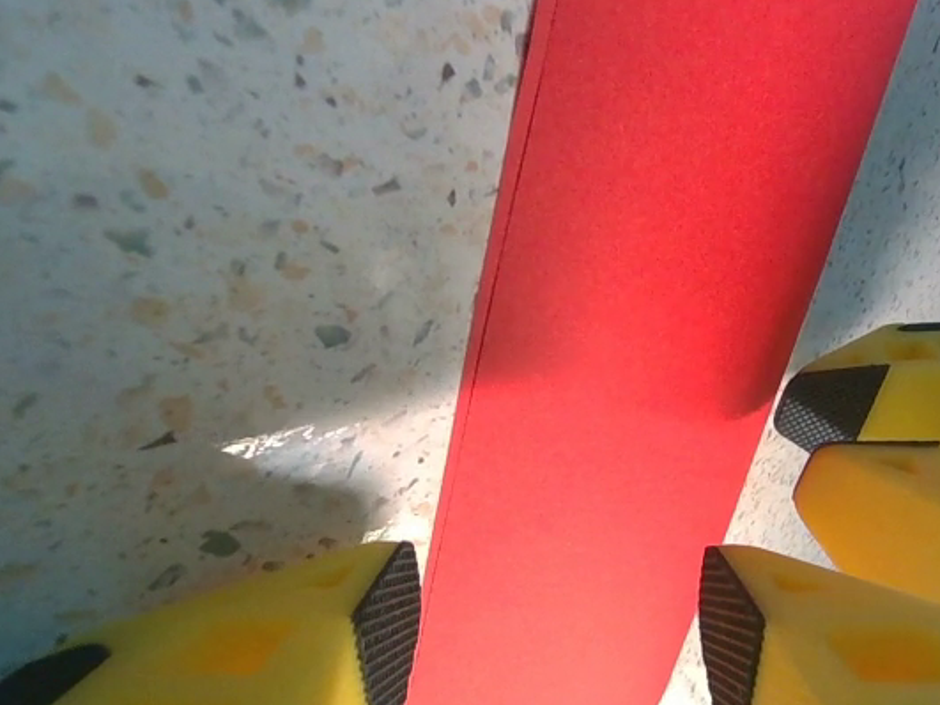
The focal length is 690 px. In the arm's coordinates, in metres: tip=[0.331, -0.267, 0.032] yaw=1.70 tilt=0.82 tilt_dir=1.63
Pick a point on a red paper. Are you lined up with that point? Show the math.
Red paper: pixel (712, 54)
Where the gripper would land if lowered straight down: (462, 502)
Error right in the picture ≈ 0.053 m
Error up in the picture ≈ 0.059 m
Picture right, in the arm's axes = (cos(yaw), sin(yaw)) = (cos(1.70), sin(1.70)) = (-0.129, 0.992)
Picture up, in the arm's axes = (-sin(yaw), cos(yaw)) = (-0.992, -0.129)
Move = error right * picture right + error up * picture up = 0.053 * (-0.129, 0.992) + 0.059 * (-0.992, -0.129) = (-0.065, 0.045) m
Target = tip + move = (0.331, -0.267) + (-0.065, 0.045) = (0.266, -0.222) m
Distance to move = sqrt((-0.065)^2 + 0.045^2) = 0.079 m
Lined up (within 0.02 m)? 0.079 >= 0.02, so no
